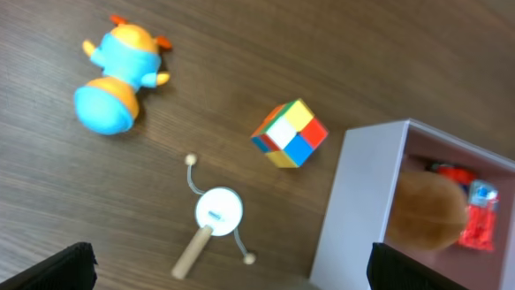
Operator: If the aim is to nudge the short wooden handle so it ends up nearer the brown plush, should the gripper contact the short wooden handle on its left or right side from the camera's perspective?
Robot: left
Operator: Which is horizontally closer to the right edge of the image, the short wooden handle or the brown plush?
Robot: the brown plush
